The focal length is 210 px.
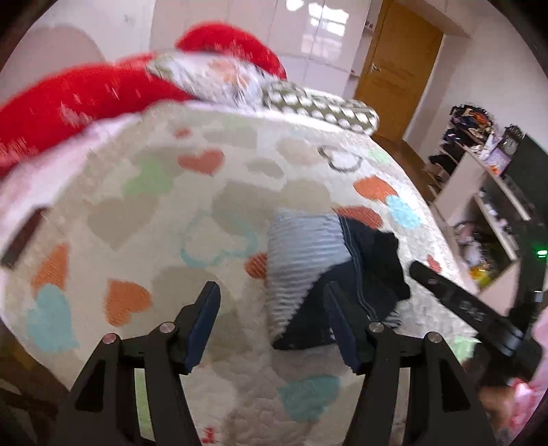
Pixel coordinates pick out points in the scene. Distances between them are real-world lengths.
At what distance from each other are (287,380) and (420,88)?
10.903 ft

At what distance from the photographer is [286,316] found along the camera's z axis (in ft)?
0.563

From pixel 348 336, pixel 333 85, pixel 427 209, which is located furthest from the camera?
pixel 333 85

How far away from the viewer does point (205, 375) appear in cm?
14.8

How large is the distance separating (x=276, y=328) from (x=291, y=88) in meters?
0.696

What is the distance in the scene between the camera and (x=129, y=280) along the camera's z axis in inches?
7.37

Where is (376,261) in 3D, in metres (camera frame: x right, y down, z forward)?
(0.115, 0.034, 0.209)

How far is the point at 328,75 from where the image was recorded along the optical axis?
1578mm

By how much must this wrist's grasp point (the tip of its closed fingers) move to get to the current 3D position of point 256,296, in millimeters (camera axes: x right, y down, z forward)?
(-16, 33, 78)

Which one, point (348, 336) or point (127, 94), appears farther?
point (127, 94)

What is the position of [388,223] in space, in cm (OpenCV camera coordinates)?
(20.7, -1.3, 33.3)

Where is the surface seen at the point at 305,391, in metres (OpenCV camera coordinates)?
(0.031, 0.147, 0.151)

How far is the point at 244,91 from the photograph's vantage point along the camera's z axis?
1.944 feet

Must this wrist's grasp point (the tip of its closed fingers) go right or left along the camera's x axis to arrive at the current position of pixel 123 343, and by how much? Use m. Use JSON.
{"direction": "left", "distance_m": 0.061}

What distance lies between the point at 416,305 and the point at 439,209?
64.07 inches

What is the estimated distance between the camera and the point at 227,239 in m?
0.252

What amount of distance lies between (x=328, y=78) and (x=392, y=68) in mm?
1151

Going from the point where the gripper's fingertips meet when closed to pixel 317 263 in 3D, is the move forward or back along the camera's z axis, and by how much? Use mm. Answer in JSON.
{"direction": "forward", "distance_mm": 66}

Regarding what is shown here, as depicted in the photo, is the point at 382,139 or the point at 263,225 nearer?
the point at 263,225

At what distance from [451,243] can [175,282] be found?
1656 millimetres

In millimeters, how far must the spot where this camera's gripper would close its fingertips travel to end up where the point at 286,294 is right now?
63

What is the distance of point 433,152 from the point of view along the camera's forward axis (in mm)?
1876

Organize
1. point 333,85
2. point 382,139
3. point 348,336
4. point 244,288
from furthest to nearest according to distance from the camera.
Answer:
point 382,139, point 333,85, point 244,288, point 348,336

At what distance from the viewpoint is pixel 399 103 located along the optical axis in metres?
2.075

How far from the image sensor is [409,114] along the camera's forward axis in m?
2.169

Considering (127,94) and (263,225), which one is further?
(127,94)

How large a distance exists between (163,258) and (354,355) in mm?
217
